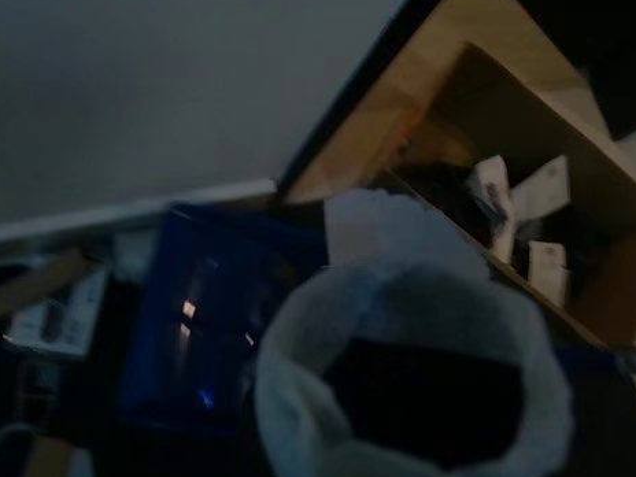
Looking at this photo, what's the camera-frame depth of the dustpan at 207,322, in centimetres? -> Roughly 63.5 cm
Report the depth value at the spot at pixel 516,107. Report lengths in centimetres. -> Roughly 80.9 cm
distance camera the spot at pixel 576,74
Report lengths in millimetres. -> Roughly 1059 mm
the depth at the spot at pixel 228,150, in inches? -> Roughly 22.1 in
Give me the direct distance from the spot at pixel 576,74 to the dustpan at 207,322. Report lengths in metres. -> Roughly 0.857 m
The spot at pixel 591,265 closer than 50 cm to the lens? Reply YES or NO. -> NO
